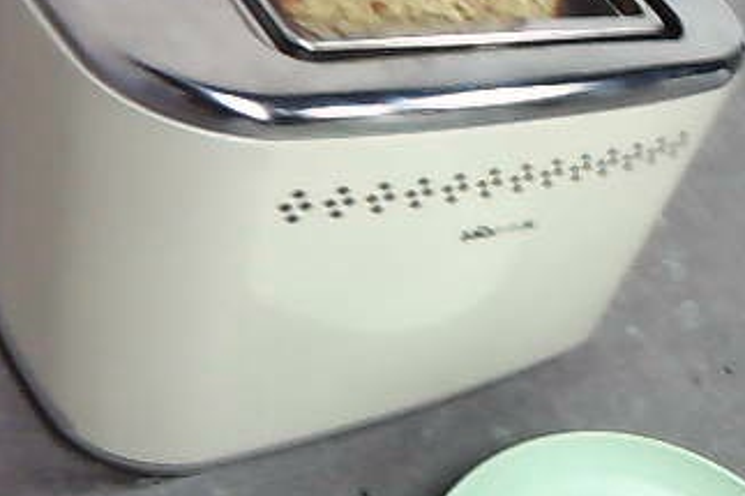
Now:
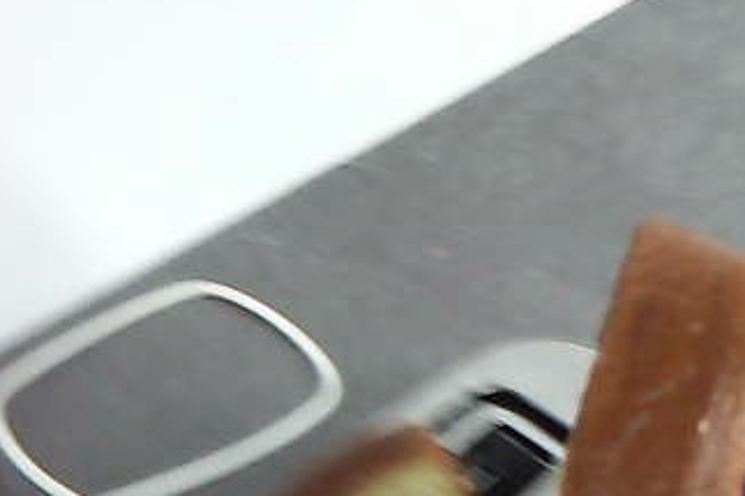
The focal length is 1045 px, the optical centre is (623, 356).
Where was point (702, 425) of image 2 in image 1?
moved
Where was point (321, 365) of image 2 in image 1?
out of view
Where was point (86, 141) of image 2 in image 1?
out of view
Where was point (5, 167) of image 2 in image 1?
out of view
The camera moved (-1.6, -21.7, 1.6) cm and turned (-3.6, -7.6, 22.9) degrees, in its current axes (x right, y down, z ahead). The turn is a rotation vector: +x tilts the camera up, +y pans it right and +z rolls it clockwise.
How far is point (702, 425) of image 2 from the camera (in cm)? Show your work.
Match in image 1: it moved, so can't triangulate
Depth ≈ 8.2 cm
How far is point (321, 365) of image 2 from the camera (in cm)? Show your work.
Match in image 1: out of view, so can't triangulate
Depth ≈ 65.9 cm
